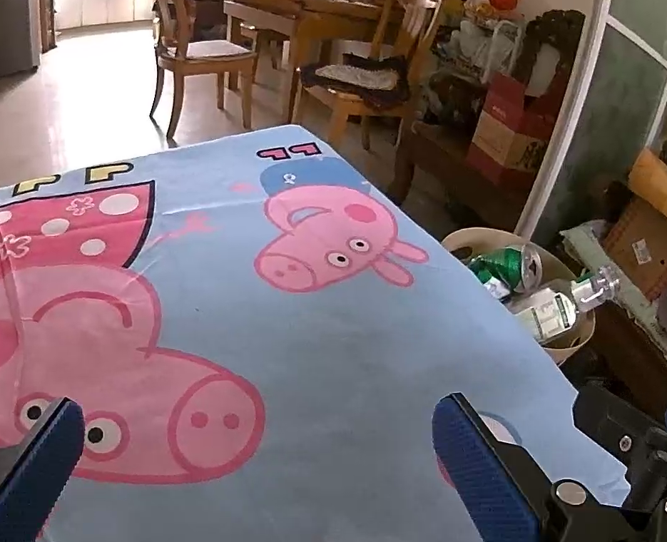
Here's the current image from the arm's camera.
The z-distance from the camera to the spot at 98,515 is 18.8 cm.
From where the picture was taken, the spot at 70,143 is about 195.1 cm away.
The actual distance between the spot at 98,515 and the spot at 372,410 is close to 18.5 cm.
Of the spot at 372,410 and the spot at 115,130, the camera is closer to the spot at 372,410.
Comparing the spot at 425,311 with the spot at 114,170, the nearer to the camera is the spot at 425,311.
